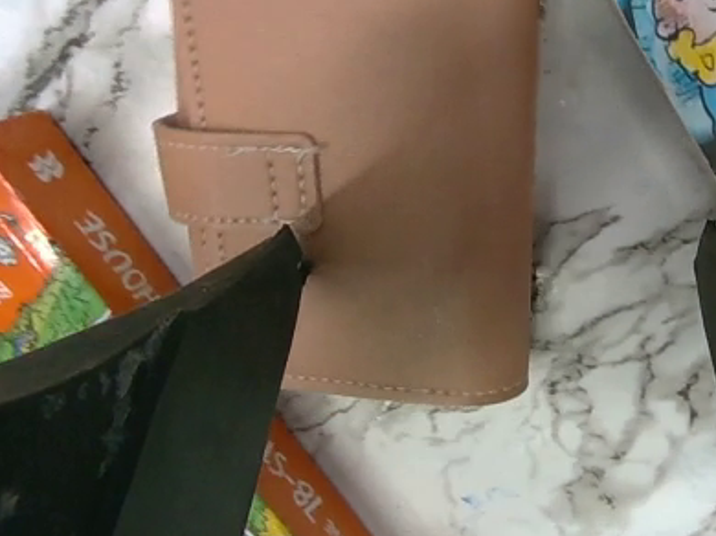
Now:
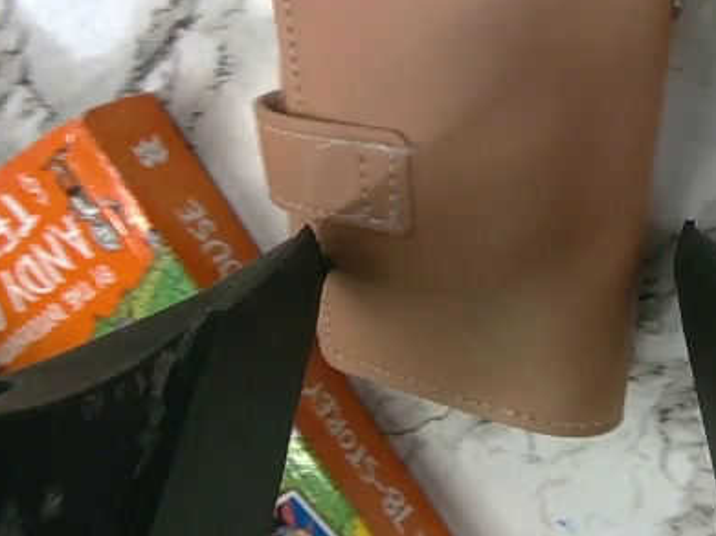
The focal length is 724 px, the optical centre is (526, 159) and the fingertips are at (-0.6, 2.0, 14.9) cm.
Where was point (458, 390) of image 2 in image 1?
[371, 379]
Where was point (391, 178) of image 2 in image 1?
[301, 179]
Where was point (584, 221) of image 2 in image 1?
[483, 209]
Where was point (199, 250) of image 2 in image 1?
[100, 260]
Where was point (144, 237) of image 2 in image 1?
[43, 250]
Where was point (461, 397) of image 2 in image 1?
[376, 385]
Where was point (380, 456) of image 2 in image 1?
[289, 451]
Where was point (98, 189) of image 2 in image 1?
out of view
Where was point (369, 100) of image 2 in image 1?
[276, 107]
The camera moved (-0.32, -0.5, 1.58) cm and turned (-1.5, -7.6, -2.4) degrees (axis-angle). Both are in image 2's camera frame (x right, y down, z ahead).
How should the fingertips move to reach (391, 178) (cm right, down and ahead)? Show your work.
Match in image 1: (301, 179)
Lens distortion: small
Corrected for the turn = (301, 179) rotated by (1.5, 7.6, 2.4) degrees = (403, 153)
Parallax in y = 153 - 178 = -25 px
Pixels from centre = 153 - 159 = -6 px
Depth = (focal length · move down - pixels from centre · move ahead) / parallax = (724 · (-0.5) - (-6) · 1.58) / (-25) = (-362 - (-9.48)) / (-25) = -352.52 / (-25) = 14.1 cm
Right of the camera = (x - centre x) · depth / focal length = (391 - 526) · 14.1 / 724 = -2.6 cm
Down from the camera = (y - centre y) · depth / focal length = (178 - 159) · 14.1 / 724 = 0.4 cm
Offset = (right, down, depth) - fingertips = (-2.6, 0.4, 14.1) - (-0.6, 2.0, 14.9) = (-2.0, -1.6, -0.8) cm
Between the fingers? maybe
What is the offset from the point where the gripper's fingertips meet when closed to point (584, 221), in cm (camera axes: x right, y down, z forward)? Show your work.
Match in image 1: (483, 209)
Lens distortion: small
Corrected for the turn = (483, 209) rotated by (1.5, 7.6, 2.4) degrees = (577, 190)
Parallax in y = 190 - 221 = -31 px
Pixels from centre = 190 - 159 = 31 px
Depth = (focal length · move down - pixels from centre · move ahead) / parallax = (724 · (-0.5) - 31 · 1.58) / (-31) = (-362 - 48.98) / (-31) = -410.98 / (-31) = 13.3 cm
Right of the camera = (x - centre x) · depth / focal length = (584 - 526) · 13.3 / 724 = 1.1 cm
Down from the camera = (y - centre y) · depth / focal length = (221 - 159) · 13.3 / 724 = 1.1 cm
Offset = (right, down, depth) - fingertips = (1.1, 1.1, 13.3) - (-0.6, 2.0, 14.9) = (1.7, -0.9, -1.6) cm
Between the fingers? maybe
